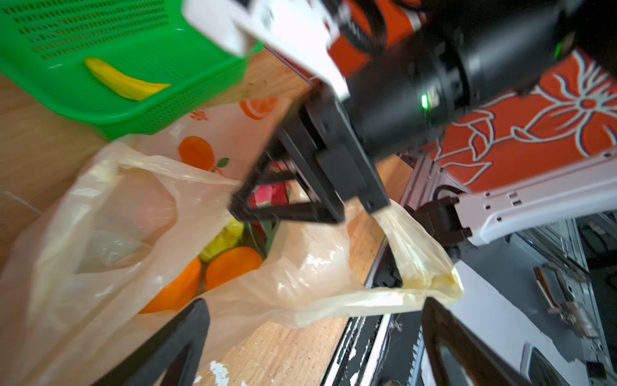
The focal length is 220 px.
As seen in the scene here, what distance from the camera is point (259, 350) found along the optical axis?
0.287 meters

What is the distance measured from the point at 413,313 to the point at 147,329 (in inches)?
15.28

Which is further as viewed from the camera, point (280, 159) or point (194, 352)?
point (280, 159)

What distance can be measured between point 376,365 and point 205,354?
0.275 metres

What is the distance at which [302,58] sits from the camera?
0.355 ft

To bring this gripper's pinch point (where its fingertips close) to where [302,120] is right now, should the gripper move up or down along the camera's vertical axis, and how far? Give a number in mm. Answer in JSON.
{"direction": "up", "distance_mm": 81}

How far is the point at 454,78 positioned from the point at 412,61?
0.072ft

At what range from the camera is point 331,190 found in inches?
4.88

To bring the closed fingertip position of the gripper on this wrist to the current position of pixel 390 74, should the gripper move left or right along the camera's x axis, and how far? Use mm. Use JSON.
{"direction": "right", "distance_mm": 42}

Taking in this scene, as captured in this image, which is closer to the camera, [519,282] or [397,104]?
[397,104]

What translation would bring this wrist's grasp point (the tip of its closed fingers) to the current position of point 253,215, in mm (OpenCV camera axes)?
(-41, -32, 57)

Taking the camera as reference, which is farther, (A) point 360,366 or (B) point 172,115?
(B) point 172,115

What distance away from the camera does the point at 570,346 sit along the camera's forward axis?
1.535 feet

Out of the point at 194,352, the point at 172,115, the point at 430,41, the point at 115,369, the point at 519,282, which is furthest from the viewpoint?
the point at 519,282

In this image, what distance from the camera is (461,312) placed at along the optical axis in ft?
1.369

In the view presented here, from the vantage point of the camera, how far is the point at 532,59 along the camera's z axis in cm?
10.4

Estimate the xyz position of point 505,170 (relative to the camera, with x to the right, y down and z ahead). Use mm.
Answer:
(489, -36, 549)

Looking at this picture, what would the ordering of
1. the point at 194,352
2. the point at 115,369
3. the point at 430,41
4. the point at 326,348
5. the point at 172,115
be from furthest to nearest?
the point at 172,115, the point at 326,348, the point at 430,41, the point at 194,352, the point at 115,369

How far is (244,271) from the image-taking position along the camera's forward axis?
262mm

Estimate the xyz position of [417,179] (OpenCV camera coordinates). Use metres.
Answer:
(0.273, -0.016, 0.570)

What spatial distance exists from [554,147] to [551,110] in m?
0.084

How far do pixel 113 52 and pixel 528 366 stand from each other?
3.213ft

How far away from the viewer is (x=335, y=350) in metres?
0.319

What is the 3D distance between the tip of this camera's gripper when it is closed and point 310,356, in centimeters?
27.4

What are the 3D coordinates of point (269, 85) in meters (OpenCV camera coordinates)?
(-0.112, -0.238, 0.548)

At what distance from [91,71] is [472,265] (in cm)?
84.6

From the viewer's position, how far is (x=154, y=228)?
23.6 cm
